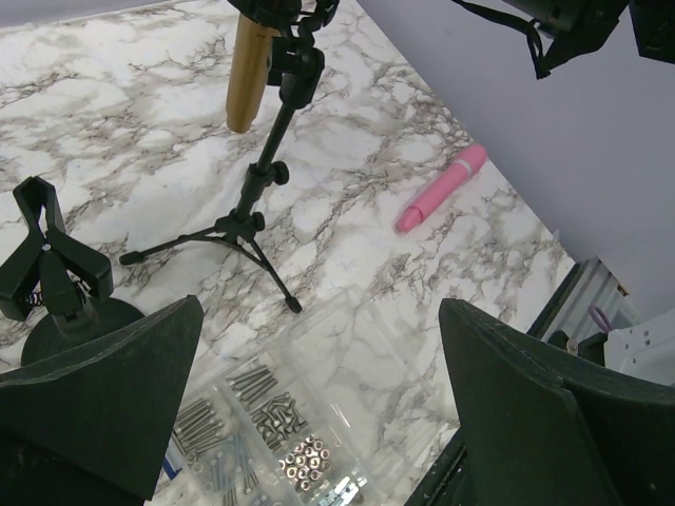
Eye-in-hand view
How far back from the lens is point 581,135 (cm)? 67.2 centimeters
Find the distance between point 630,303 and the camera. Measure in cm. 75.9 centimeters
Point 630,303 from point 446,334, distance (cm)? 79.9 centimeters
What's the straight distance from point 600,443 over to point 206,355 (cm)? 41.6 centimeters
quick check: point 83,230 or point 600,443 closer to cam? point 600,443
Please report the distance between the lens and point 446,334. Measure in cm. 14.0 centimeters
